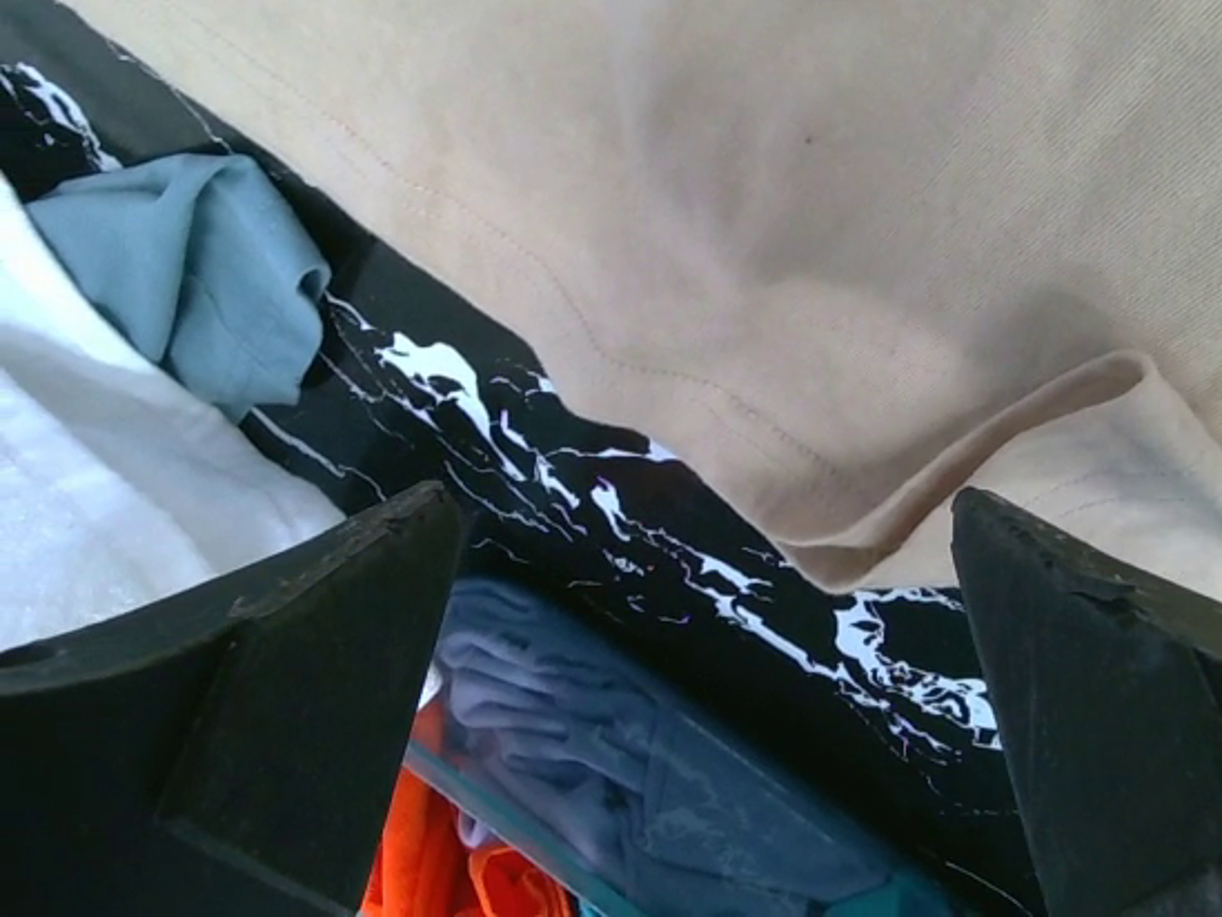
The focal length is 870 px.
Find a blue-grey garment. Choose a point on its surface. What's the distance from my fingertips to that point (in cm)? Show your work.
Where the fingertips would meet: at (704, 503), depth ≈ 14.9 cm
Blue-grey garment: at (185, 248), depth ≈ 25.4 cm
Forward = object depth − fingertip depth = 25.4 − 14.9 = 10.5 cm
Right of the fingertips ≈ -15.4 cm
Down from the fingertips ≈ -6.1 cm
Distance = √(forward² + right² + down²) = √(10.5² + (-15.4)² + (-6.1)²) = 19.6 cm
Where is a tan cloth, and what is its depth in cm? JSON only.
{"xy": [818, 148], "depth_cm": 14.9}
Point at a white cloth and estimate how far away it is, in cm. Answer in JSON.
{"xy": [136, 495], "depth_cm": 24.2}
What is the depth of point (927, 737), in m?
0.242
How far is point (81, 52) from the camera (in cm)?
24.5
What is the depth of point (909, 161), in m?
0.143
